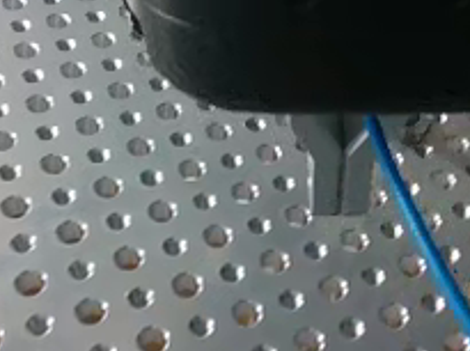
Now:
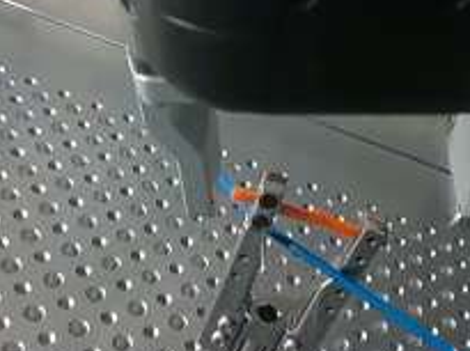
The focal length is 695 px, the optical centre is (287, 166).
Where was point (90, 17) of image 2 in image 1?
out of view
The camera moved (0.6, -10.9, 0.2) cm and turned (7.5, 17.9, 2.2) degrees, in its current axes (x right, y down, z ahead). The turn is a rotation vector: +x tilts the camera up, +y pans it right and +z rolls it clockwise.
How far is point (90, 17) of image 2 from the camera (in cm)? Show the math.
Same point in image 1: out of view, so can't triangulate
Estimated depth ≈ 48.5 cm
